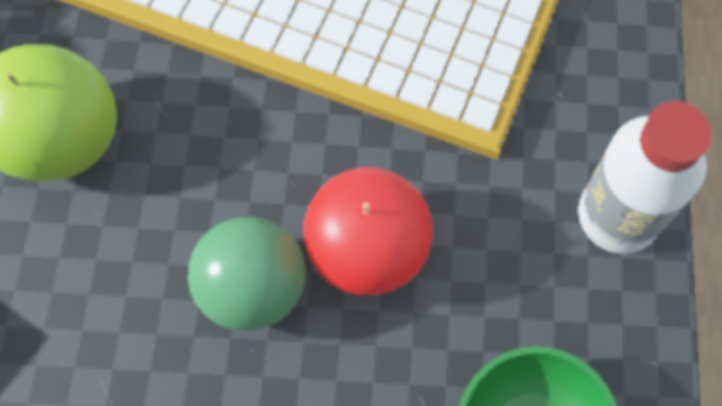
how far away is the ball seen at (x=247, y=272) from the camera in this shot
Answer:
426 mm
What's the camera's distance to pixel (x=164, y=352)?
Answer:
471 mm
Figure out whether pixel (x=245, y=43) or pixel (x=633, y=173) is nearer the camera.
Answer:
pixel (x=633, y=173)
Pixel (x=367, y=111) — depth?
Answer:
509 mm
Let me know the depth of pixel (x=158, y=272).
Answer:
486 mm
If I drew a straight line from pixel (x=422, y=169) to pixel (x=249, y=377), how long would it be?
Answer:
146 mm
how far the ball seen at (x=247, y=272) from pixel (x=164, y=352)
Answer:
79 mm
